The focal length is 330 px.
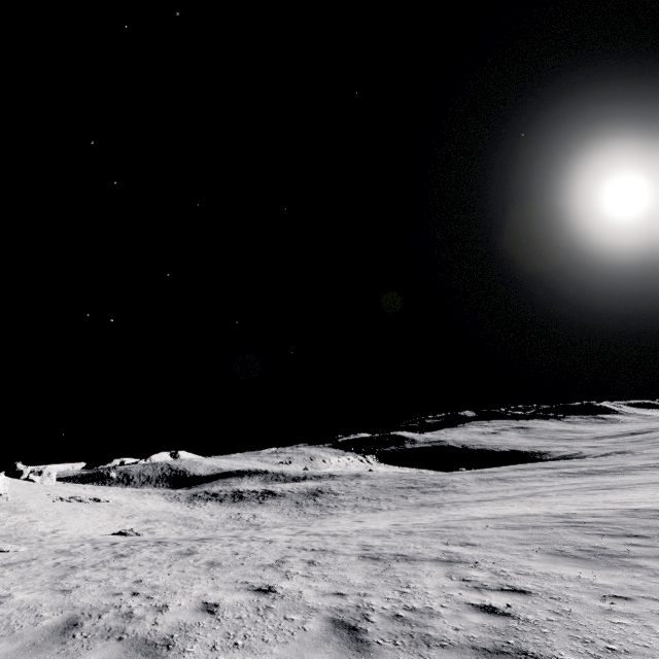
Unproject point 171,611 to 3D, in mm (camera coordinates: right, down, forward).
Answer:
(-2449, 4364, 5105)

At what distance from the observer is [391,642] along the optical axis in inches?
152

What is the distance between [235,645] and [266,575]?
3280 mm

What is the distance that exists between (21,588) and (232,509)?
150 ft

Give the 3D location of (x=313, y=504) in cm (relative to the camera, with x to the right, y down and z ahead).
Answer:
(-219, 2390, 4512)

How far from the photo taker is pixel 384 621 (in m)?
4.36

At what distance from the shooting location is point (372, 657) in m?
3.57

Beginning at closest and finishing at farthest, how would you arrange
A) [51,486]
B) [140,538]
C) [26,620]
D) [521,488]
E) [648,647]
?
[648,647]
[26,620]
[140,538]
[521,488]
[51,486]

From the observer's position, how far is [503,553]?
779cm

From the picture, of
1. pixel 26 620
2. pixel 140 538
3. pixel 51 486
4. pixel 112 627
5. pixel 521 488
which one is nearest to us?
pixel 112 627

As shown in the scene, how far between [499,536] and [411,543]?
2547 mm

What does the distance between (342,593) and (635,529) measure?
29.1 feet

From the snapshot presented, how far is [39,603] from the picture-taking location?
573 centimetres

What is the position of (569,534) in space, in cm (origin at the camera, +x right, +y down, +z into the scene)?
(659, 563, 903)

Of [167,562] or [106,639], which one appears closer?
[106,639]

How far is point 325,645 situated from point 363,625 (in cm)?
66

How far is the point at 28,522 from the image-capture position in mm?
26641

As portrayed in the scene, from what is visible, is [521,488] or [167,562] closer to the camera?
[167,562]

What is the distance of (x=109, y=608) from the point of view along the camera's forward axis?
5379mm

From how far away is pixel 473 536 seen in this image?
9781 mm

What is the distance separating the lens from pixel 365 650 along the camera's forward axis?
3.71 meters

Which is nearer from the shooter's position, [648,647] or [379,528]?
[648,647]

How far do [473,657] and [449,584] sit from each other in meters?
2.41
